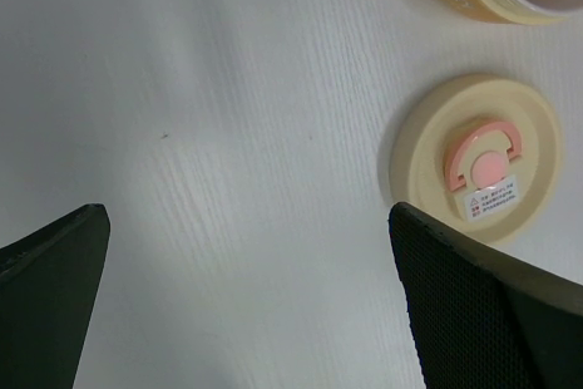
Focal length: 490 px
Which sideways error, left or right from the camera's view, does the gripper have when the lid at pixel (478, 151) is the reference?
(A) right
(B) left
(B)
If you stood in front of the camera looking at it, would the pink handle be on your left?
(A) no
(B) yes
(B)
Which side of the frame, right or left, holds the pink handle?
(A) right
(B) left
(A)
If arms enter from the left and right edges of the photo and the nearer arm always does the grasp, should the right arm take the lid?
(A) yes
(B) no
(A)
